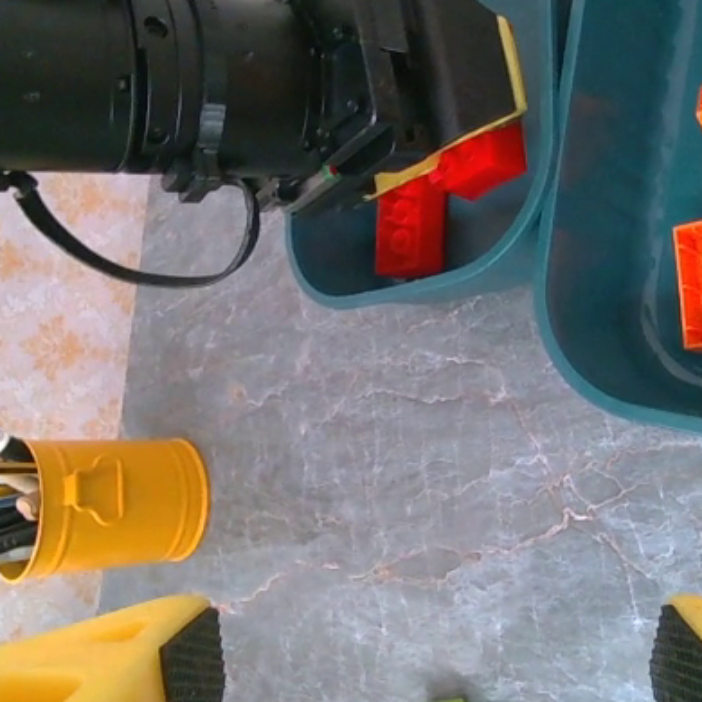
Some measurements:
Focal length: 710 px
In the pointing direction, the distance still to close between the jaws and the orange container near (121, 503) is 300 millimetres.
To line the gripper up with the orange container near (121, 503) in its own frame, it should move 203 millimetres to the left and 208 millimetres down.
